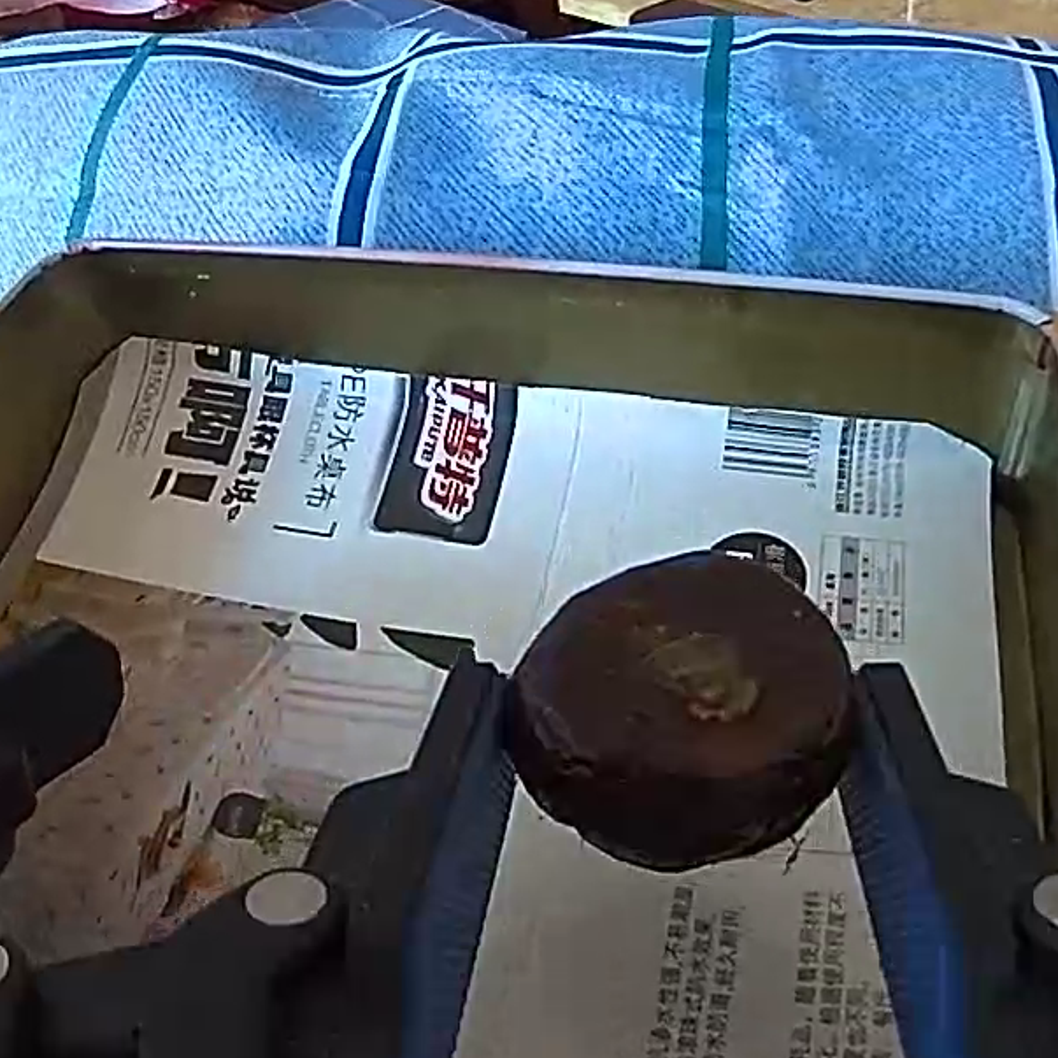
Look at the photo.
Q: Do you know how wide the dark brown round fruit @ (x=683, y=734) is? No need to be exact.
A: 4 centimetres.
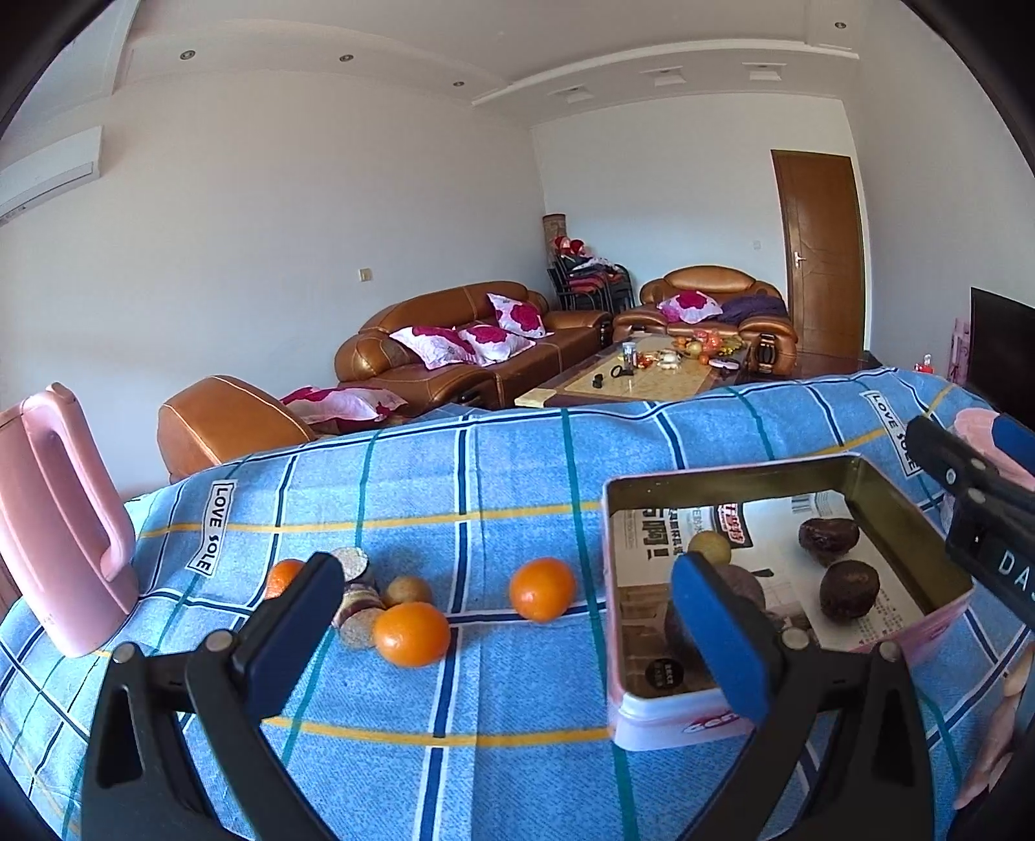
Q: Do you know how wide the loose orange @ (x=542, y=589) is? No need to be exact.
A: 4 centimetres.
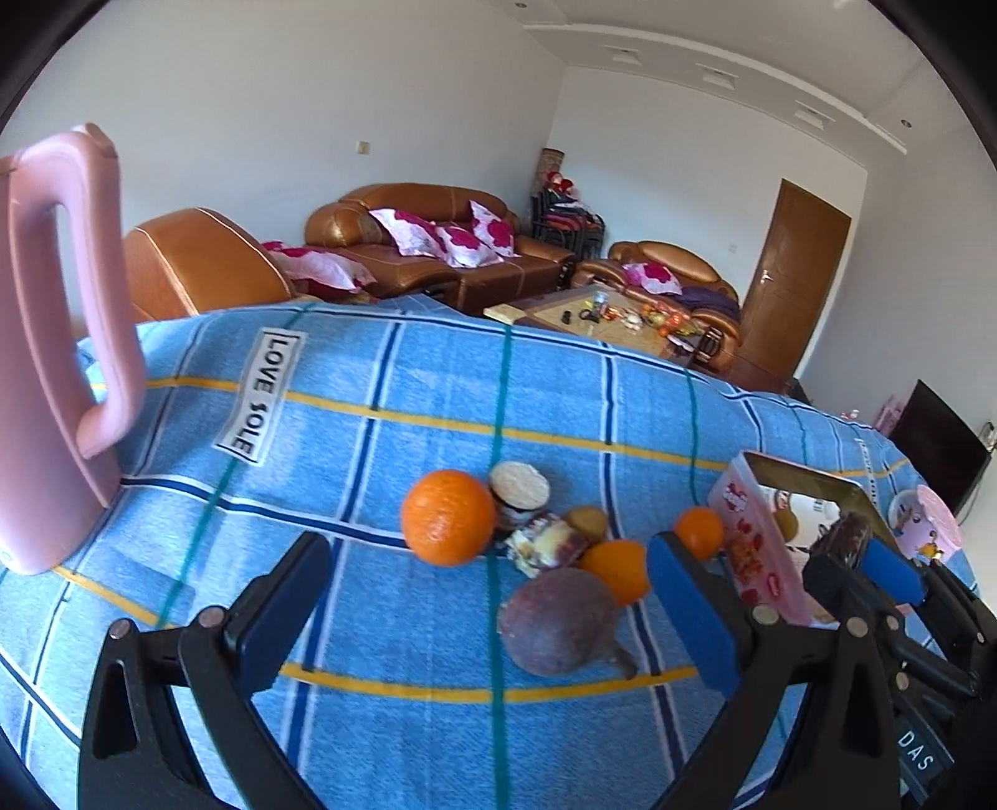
Q: Do you know how wide the big orange @ (x=447, y=526) is? No need to be exact.
A: 5 centimetres.
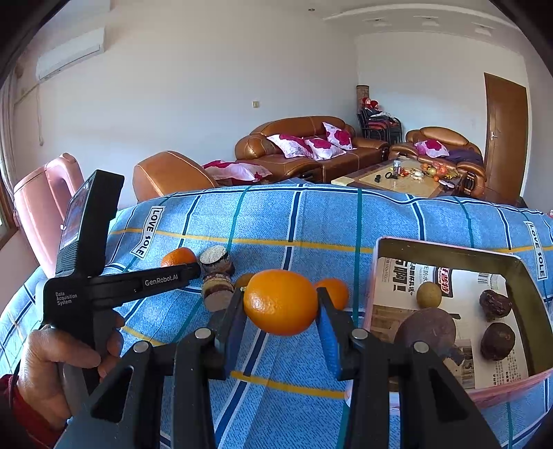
Q: Do you know how wide the orange @ (x=281, y=302) is? No need to be exact.
A: 4 centimetres.
